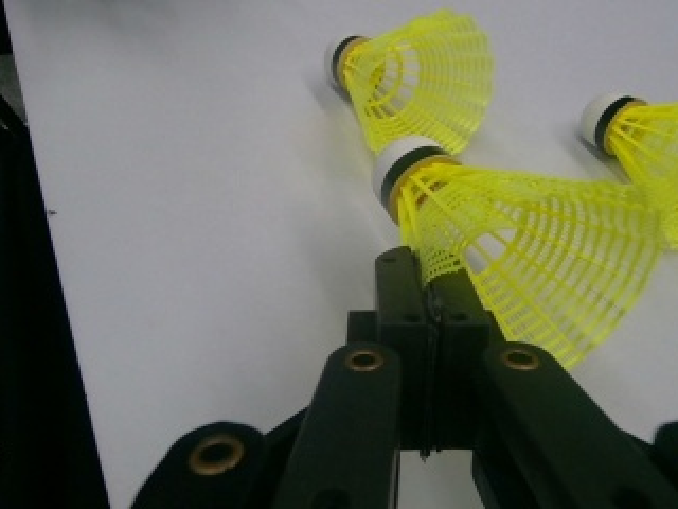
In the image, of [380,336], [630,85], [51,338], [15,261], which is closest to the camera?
[380,336]

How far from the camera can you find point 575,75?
0.261 m

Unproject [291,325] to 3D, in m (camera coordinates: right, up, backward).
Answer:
(-0.015, -0.023, -0.154)

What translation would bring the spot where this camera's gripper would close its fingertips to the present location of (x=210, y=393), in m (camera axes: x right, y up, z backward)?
(-0.056, -0.035, -0.028)

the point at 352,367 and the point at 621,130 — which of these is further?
the point at 621,130

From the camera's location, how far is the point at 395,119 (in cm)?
21.2

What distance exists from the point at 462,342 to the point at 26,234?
223 mm

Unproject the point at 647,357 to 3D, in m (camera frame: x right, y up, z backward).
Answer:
(0.107, -0.036, -0.151)

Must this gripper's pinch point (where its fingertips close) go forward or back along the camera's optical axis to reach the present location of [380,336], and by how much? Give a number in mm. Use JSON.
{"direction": "back", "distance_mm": 35}

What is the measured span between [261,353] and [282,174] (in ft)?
0.267

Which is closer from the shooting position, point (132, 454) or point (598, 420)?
point (598, 420)

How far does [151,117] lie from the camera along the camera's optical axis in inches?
8.46

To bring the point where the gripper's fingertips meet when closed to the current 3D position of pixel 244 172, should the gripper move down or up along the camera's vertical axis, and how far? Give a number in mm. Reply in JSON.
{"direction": "up", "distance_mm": 41}

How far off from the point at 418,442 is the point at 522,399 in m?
0.025

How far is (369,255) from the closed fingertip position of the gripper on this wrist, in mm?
63

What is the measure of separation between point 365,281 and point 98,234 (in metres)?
0.098

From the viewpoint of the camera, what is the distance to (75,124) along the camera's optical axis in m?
0.209

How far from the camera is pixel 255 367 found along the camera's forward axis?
14.5cm

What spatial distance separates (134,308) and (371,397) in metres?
0.117

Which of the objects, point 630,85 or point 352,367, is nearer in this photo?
point 352,367

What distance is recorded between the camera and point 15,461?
0.519ft

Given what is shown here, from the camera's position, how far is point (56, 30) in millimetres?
252

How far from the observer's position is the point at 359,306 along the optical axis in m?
0.159

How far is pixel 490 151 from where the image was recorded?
0.214 meters

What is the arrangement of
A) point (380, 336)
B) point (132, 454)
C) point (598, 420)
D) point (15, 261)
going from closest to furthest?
point (598, 420), point (380, 336), point (132, 454), point (15, 261)

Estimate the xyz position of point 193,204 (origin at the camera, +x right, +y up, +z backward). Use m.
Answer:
(-0.056, 0.019, -0.184)

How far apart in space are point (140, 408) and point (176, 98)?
5.85 inches
